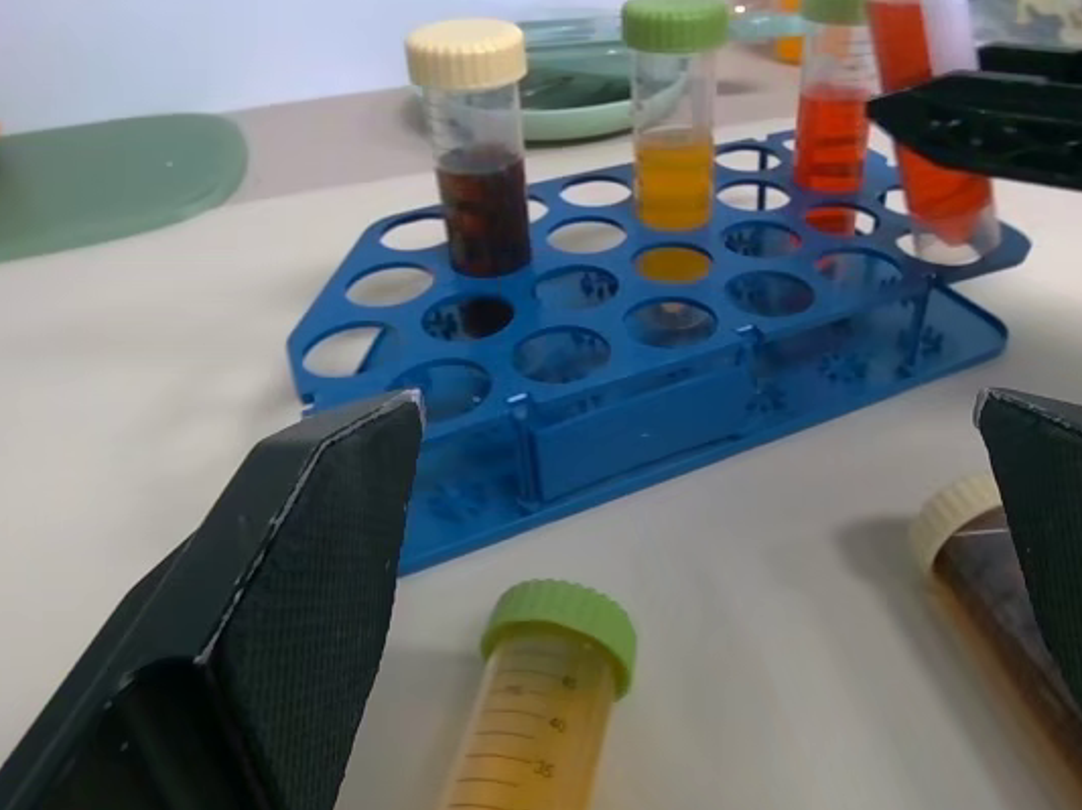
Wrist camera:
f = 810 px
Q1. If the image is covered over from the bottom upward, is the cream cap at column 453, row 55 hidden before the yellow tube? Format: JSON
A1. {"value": "no"}

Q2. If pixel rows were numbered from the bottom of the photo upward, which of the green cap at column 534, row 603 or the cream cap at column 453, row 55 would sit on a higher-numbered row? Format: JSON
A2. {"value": "the cream cap"}

